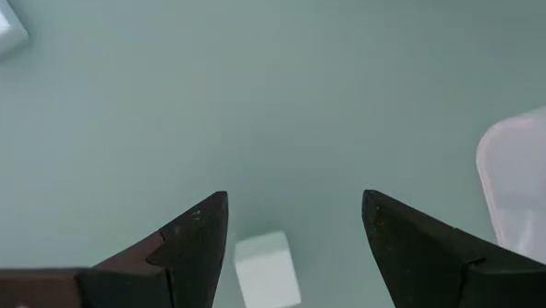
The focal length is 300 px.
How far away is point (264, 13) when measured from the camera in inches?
6.75

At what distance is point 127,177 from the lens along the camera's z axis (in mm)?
171

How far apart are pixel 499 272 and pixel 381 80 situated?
14.6 centimetres

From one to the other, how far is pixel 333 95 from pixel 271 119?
0.130 feet

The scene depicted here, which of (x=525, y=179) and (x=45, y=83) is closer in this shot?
(x=45, y=83)

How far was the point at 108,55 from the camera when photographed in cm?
16.5

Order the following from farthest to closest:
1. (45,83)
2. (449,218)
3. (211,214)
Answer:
1. (449,218)
2. (45,83)
3. (211,214)

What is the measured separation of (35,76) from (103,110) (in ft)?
0.132

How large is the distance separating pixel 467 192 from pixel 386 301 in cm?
8.6

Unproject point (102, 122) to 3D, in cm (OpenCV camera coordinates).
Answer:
(-9.7, -1.8, 16.7)

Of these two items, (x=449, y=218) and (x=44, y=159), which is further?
(x=449, y=218)

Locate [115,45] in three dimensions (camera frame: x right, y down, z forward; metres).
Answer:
(-0.088, -0.061, 0.165)

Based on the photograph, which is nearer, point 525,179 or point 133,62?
point 133,62

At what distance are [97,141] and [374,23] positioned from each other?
17.5cm

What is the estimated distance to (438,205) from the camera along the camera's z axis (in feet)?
0.619

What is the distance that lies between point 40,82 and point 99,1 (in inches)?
2.20

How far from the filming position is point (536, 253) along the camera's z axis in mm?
196

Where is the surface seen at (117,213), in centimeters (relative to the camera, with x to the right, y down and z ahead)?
(-9.0, 3.4, 17.2)

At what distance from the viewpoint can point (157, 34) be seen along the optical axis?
16.7cm

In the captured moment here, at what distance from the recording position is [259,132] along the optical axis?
176mm

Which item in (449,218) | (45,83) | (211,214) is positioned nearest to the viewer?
(211,214)

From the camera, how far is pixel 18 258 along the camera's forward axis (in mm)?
168

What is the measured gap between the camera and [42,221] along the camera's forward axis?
16.8cm
